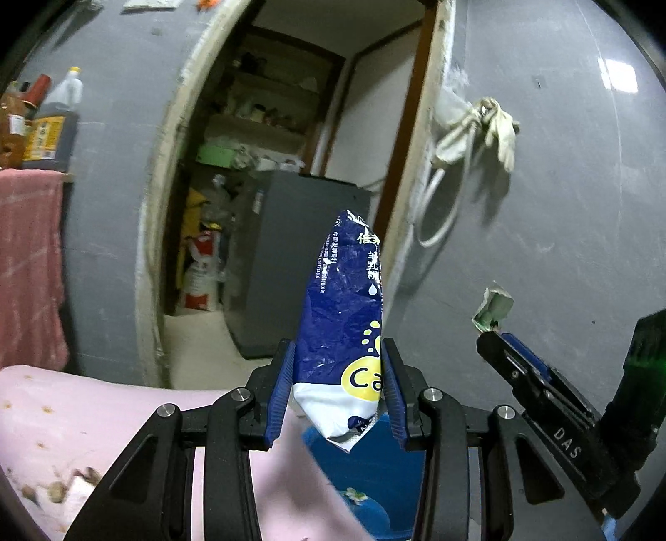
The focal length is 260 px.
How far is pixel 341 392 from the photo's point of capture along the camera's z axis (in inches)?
3.95

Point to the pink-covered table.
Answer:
[75, 429]

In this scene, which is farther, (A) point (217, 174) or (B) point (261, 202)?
(A) point (217, 174)

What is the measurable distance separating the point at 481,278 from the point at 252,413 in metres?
0.74

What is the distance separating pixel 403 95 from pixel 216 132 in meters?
1.24

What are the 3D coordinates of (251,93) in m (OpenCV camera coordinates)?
(-0.603, -1.362, 1.425)

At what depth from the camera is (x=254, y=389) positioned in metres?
0.08

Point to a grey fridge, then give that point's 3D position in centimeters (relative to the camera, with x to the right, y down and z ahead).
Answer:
[300,258], at (-14.2, -9.1, 106.4)

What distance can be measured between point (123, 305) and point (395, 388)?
662 mm

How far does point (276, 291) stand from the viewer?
41.79 inches

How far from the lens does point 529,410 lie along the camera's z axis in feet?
0.29

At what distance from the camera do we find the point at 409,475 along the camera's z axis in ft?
1.26

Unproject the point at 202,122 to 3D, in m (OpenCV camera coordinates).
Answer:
(-0.714, -0.855, 1.052)

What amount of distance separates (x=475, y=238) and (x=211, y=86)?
1.44 metres

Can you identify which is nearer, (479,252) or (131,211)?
(131,211)

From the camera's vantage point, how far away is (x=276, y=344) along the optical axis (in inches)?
46.00

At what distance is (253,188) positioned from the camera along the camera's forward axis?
106.4 centimetres

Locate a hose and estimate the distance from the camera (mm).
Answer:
[460,197], 683 mm

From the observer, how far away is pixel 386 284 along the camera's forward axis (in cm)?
83.8
